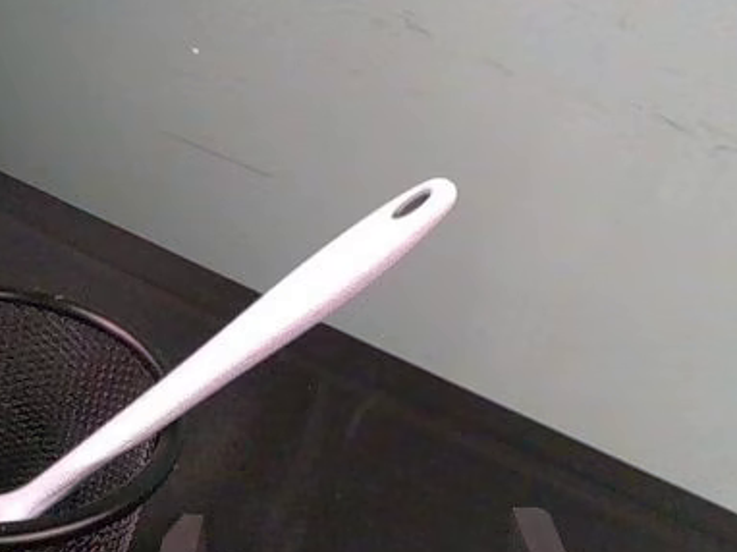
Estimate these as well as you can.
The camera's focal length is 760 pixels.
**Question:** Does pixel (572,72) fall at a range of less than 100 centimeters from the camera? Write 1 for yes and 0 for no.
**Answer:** 1

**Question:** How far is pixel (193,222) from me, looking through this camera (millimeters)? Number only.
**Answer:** 790

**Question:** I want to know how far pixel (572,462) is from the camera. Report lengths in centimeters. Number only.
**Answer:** 39.9

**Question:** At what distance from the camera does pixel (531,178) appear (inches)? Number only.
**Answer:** 27.3

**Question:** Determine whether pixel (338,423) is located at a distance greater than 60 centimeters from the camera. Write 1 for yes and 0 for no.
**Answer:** 0

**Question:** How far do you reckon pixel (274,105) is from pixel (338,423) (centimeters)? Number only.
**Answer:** 43.0

